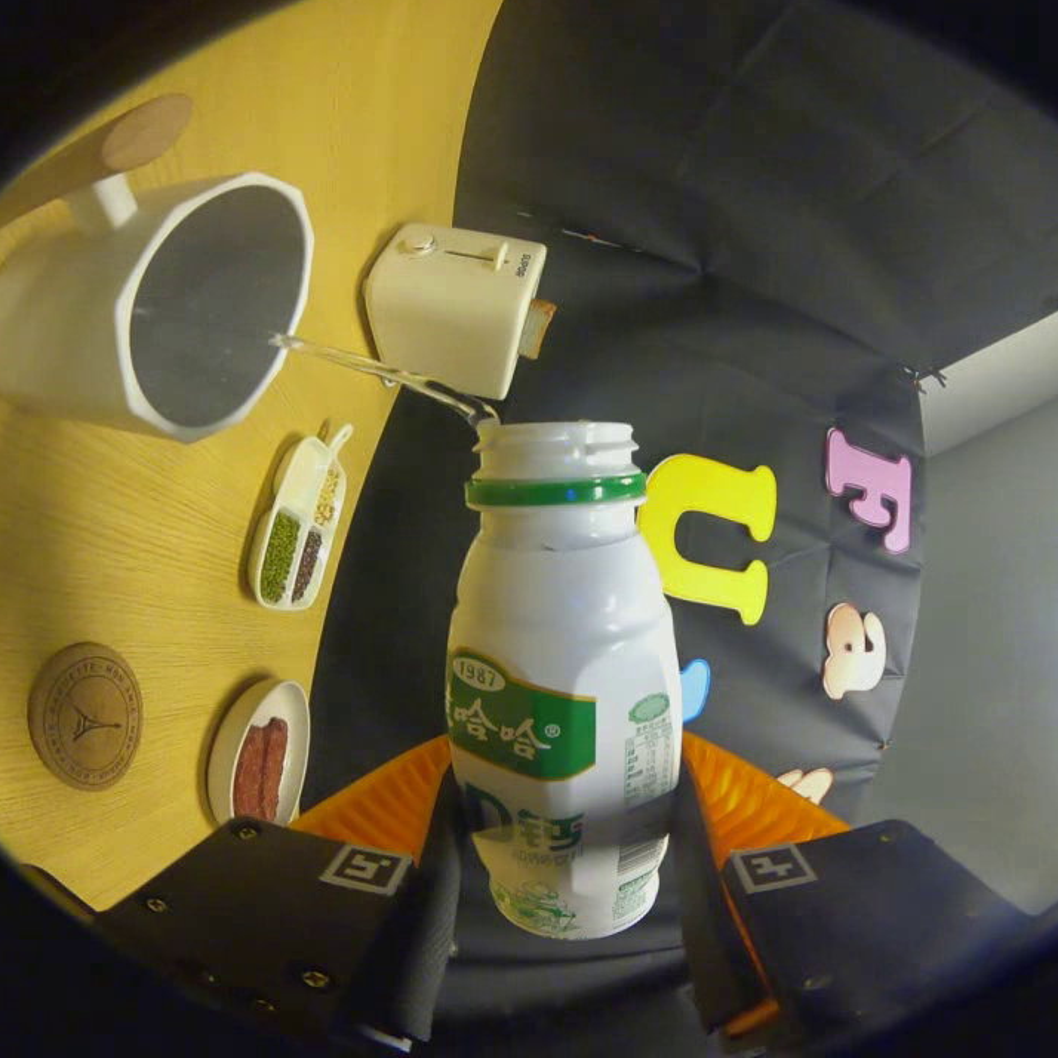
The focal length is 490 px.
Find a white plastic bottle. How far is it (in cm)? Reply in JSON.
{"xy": [560, 645], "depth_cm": 8.7}
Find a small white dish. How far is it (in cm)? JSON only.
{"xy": [271, 700], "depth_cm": 39.6}
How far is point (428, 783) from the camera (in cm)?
10.3
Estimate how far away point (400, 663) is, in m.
0.74
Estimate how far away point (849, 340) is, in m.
1.14
